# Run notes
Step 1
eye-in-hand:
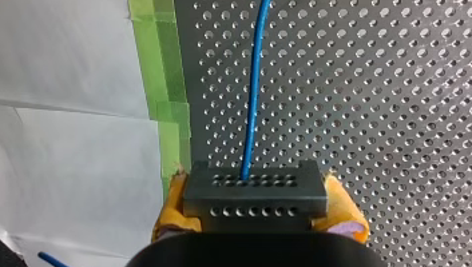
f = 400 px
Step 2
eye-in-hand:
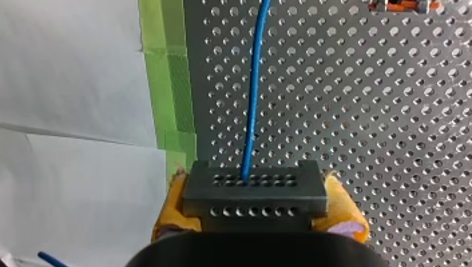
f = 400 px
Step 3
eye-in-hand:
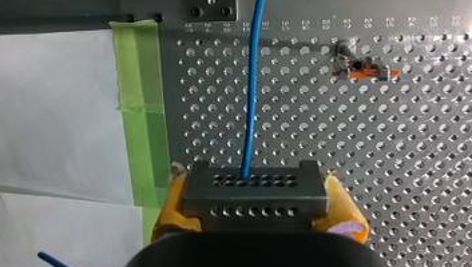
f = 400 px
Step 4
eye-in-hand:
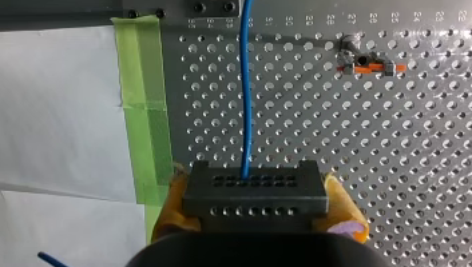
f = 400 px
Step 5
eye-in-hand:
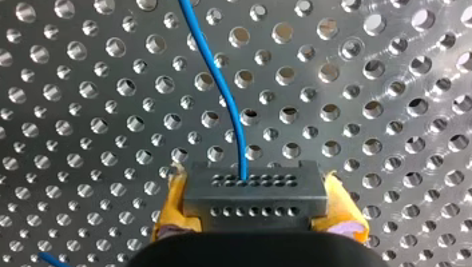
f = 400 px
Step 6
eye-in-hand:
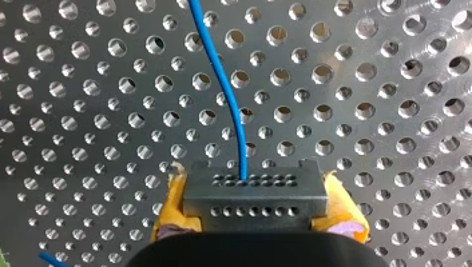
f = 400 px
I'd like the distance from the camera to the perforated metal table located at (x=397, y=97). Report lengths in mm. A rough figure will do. 191
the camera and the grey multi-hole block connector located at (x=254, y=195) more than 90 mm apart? Yes.
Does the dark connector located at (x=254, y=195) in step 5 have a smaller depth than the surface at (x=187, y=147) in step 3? Yes.
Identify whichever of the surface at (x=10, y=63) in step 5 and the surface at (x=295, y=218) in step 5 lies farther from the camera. surface at (x=10, y=63) in step 5
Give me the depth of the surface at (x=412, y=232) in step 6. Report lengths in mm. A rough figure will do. 225
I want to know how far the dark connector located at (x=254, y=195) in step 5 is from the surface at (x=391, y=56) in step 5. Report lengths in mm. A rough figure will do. 106
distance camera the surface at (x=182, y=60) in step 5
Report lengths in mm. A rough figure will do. 197
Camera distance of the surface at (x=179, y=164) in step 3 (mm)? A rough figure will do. 438
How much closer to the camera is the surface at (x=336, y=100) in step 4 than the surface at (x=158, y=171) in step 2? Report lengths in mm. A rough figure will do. 103
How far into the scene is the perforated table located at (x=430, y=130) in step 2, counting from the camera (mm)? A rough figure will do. 421
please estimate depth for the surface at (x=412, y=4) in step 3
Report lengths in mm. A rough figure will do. 378
